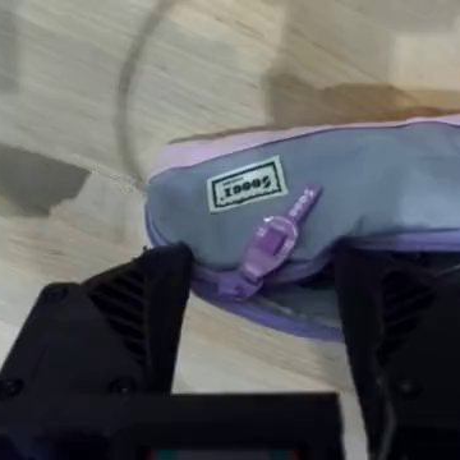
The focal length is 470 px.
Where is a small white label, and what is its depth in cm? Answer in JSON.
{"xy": [248, 184], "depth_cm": 23.2}
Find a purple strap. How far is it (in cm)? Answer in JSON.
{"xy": [271, 247], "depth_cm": 19.9}
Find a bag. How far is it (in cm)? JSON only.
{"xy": [455, 191], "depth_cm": 21.0}
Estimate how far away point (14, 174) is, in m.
0.285
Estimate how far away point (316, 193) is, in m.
0.222
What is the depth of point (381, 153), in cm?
22.5
